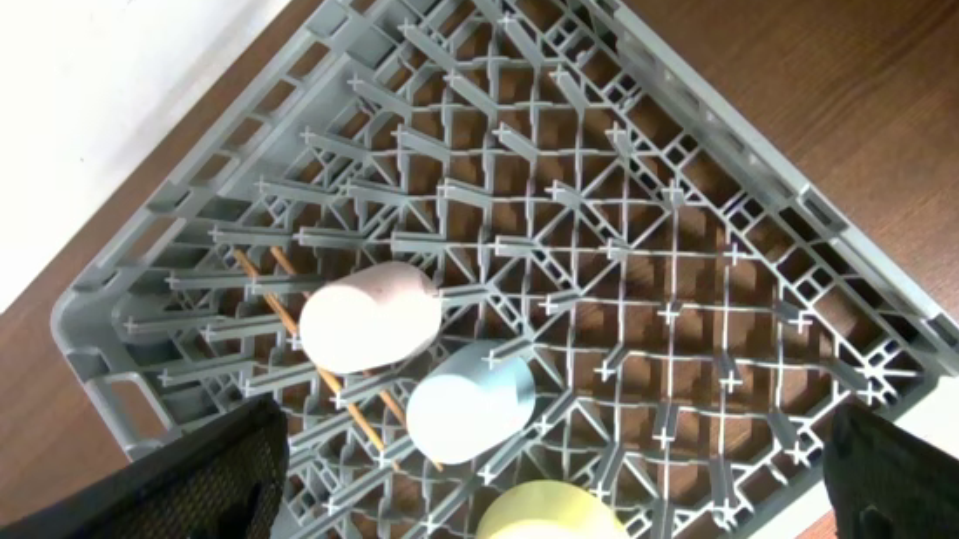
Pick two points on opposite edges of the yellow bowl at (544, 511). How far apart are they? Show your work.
Actual span: about 8.6 cm
Edge pixels: (487, 510), (611, 510)
Span in pixels = 611 - 487 = 124 px
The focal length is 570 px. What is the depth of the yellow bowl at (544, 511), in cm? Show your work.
Distance from the camera = focal length * actual span / span in pixels = 570 * 8.6 / 124 = 39.5 cm
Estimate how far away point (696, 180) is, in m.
0.426
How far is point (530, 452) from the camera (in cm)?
44.0
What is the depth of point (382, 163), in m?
0.488
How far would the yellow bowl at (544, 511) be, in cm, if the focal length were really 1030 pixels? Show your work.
Distance from the camera = focal length * actual span / span in pixels = 1030 * 8.6 / 124 = 71.4 cm
